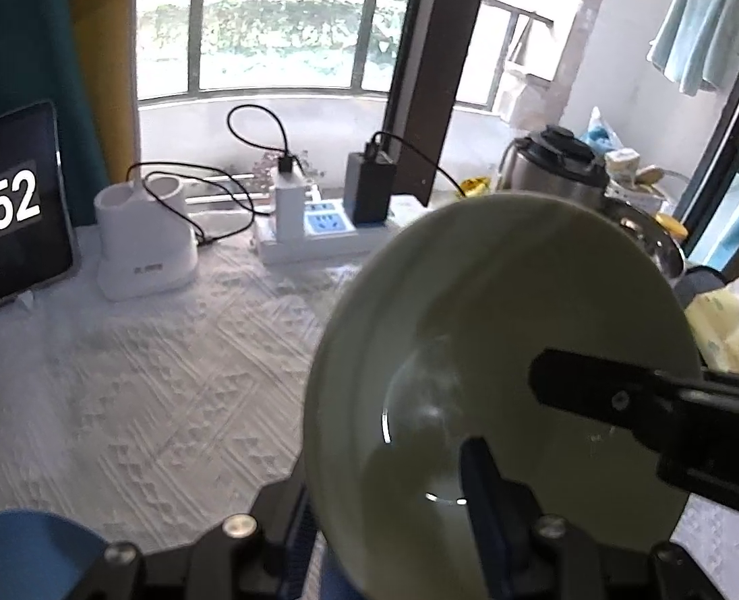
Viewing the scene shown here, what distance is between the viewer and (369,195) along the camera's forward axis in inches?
15.45

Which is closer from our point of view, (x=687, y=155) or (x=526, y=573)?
(x=526, y=573)

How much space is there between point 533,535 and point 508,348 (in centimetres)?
7.9

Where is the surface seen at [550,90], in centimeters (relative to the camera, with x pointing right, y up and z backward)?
(94.6, 116.1, -187.7)

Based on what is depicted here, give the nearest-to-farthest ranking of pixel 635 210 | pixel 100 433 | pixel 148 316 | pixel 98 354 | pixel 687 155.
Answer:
1. pixel 100 433
2. pixel 98 354
3. pixel 148 316
4. pixel 635 210
5. pixel 687 155

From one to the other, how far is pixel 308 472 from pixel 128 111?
40.1 centimetres

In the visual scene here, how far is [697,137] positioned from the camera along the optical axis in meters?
1.554

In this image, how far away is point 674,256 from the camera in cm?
33.8

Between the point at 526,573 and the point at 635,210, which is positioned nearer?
the point at 526,573

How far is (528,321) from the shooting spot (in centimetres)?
13.5

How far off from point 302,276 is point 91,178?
0.249m

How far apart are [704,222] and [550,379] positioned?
1117mm

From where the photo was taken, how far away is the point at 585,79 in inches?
72.46

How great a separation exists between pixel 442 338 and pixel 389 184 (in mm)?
279

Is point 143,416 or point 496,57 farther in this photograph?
point 496,57

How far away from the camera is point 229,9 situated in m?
1.384

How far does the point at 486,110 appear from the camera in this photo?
208.9cm

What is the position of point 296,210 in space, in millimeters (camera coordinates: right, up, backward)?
(-66, 82, -364)

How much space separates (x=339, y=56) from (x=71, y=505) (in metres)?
1.974

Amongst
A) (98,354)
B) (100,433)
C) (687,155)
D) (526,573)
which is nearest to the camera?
(526,573)

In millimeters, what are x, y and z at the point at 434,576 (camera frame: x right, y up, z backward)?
(17, -76, -96)

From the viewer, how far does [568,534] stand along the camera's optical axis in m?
0.066

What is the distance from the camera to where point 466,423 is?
142mm
